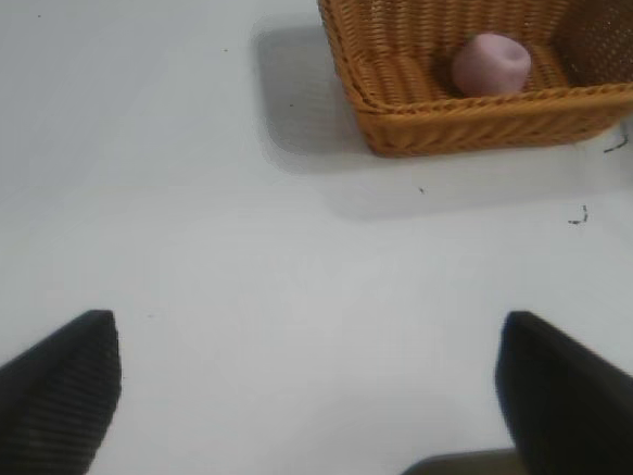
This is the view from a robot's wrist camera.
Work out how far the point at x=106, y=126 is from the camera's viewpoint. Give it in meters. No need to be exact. 0.45 m
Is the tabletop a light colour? Yes, the tabletop is whitish.
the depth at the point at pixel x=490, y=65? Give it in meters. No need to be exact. 0.44 m
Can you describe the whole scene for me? A brown woven basket sits near the top of a pale, mostly bare surface, with a pinkish rounded object inside it. A few small dark marks are visible on the surface, and dark, blurry gripper parts show at the lower left and right edges.
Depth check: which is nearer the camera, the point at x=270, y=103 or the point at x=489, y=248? The point at x=489, y=248
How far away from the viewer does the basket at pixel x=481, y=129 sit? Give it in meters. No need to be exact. 0.40 m
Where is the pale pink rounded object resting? It is inside the brown woven basket.
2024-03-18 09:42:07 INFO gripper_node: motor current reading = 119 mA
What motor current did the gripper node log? 119 mA
